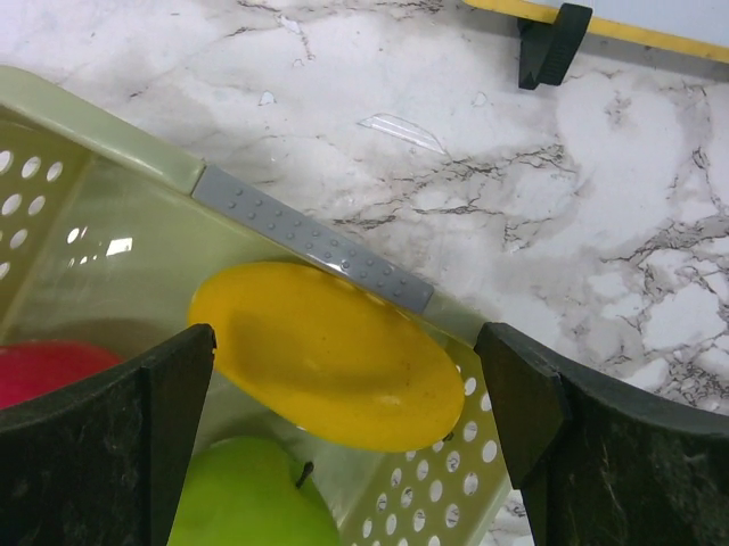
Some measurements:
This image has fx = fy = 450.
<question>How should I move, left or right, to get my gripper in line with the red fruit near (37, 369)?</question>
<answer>left</answer>
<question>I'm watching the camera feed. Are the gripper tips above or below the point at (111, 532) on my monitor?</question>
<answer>Above</answer>
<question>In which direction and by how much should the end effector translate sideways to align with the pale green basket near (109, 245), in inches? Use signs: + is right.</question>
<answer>-4.2</answer>
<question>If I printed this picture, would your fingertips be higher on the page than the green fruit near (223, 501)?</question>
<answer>Yes</answer>
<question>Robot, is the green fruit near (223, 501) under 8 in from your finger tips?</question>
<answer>Yes</answer>
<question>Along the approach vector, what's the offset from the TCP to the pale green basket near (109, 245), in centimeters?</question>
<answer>5.9</answer>
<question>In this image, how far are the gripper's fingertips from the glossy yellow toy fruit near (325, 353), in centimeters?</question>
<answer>1.6</answer>
